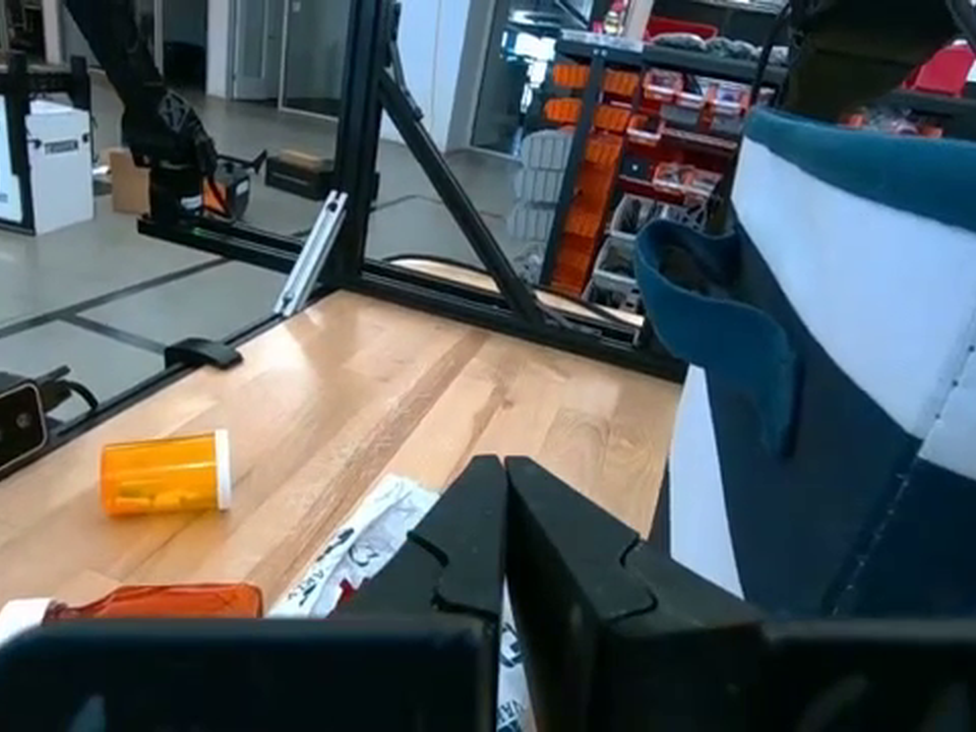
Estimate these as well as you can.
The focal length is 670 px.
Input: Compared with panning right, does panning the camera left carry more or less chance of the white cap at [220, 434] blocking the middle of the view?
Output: more
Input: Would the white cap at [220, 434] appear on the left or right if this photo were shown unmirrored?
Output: left
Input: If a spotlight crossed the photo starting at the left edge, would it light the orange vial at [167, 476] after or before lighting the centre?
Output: before
